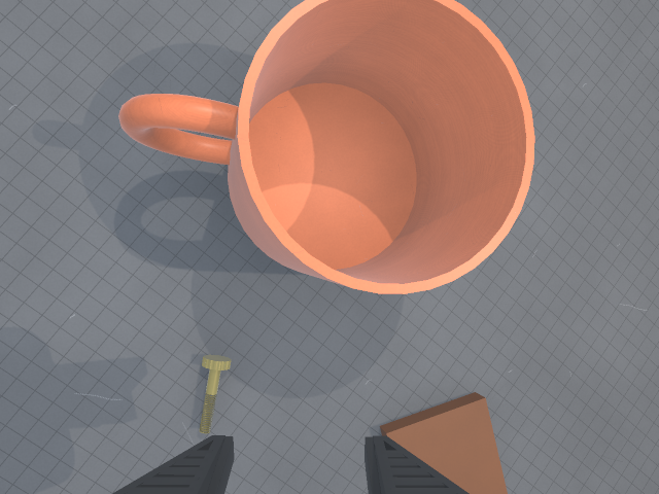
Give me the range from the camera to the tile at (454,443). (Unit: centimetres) 23.3
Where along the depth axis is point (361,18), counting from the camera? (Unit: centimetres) 15.9
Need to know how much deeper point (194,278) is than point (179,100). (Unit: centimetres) 7.5
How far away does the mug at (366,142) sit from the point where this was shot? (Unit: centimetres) 22.8
